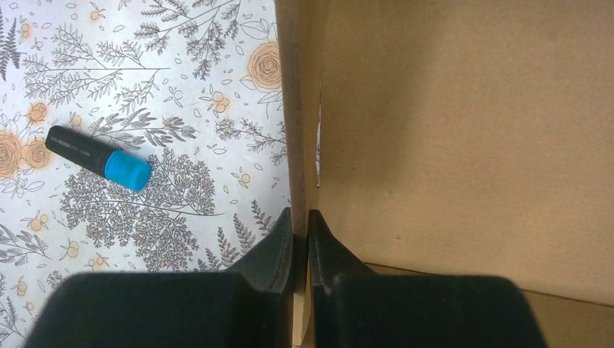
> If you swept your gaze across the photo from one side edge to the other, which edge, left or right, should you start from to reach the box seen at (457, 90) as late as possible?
Left
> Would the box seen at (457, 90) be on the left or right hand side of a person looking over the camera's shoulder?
Right
